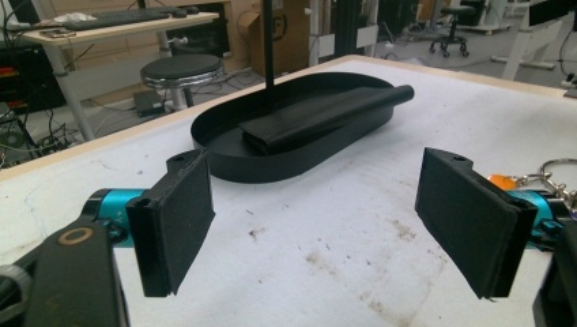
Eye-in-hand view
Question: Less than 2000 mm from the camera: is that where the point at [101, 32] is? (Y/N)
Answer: Y.

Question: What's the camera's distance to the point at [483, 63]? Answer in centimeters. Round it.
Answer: 270 cm.

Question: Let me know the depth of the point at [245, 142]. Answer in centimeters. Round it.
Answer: 35 cm.

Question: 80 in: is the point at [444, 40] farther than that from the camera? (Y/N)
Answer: Y.

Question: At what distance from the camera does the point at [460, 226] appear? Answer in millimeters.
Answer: 85 mm.

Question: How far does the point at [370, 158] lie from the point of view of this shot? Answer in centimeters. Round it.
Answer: 32 cm.

